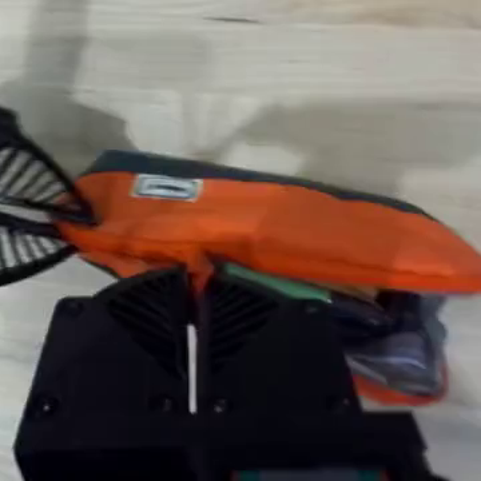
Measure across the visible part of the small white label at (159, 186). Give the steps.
True span ≈ 3.8 cm
Edge pixels: (134, 185), (201, 190)
Span in pixels = √((201 − 134)² + (190 − 185)²) = 67 px
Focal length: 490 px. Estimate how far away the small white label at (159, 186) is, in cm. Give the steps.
Distance from the camera = focal length × true span ÷ span in pixels = 490 × 3.8 ÷ 67 = 27.8 cm
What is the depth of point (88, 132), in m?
0.328
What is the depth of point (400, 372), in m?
0.257
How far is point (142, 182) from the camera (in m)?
0.279
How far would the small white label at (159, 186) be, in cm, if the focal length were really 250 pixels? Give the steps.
Distance from the camera = focal length × true span ÷ span in pixels = 250 × 3.8 ÷ 67 = 14.2 cm
